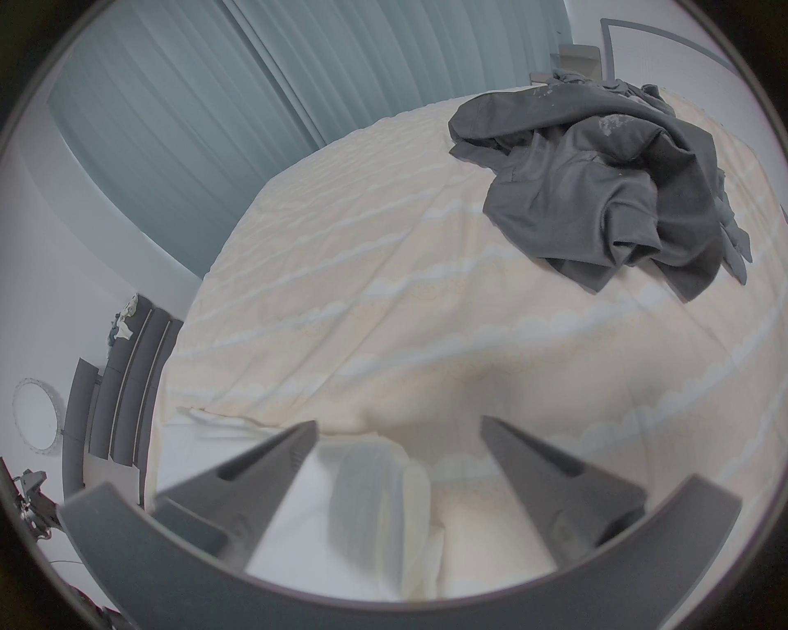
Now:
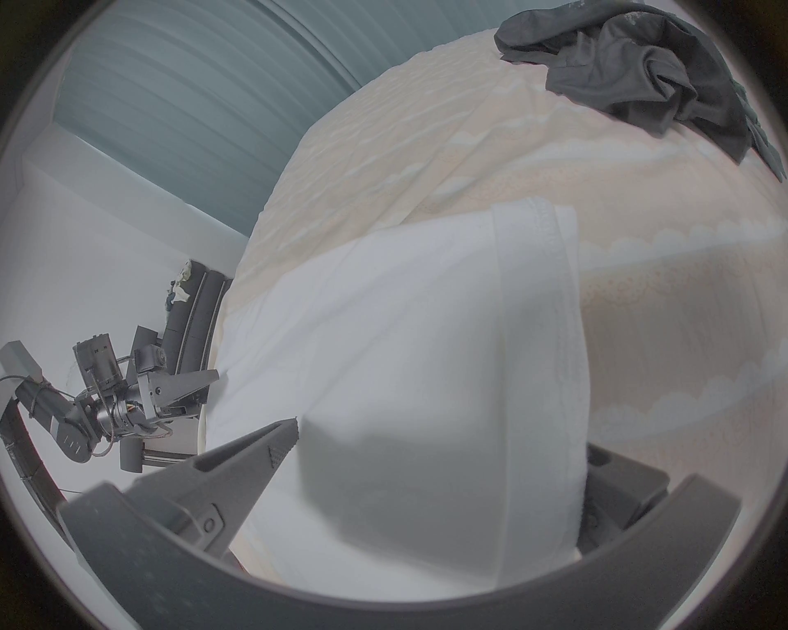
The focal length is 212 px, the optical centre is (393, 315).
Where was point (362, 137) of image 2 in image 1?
[303, 229]
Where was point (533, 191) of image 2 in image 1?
[428, 390]
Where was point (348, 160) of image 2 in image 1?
[285, 260]
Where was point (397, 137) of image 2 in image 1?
[329, 249]
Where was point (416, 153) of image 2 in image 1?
[340, 287]
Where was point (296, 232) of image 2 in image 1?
[230, 334]
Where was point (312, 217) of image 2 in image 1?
[245, 324]
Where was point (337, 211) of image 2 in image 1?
[265, 332]
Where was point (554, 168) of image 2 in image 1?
[456, 360]
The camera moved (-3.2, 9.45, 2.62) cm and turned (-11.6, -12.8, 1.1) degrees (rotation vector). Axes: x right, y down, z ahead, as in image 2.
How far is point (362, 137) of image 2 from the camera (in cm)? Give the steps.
Match in image 1: (303, 229)
Lens distortion: too large to triangulate
Estimated depth ≈ 29.6 cm
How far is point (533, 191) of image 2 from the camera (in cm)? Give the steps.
Match in image 1: (428, 390)
Lens distortion: too large to triangulate
Estimated depth ≈ 10.1 cm
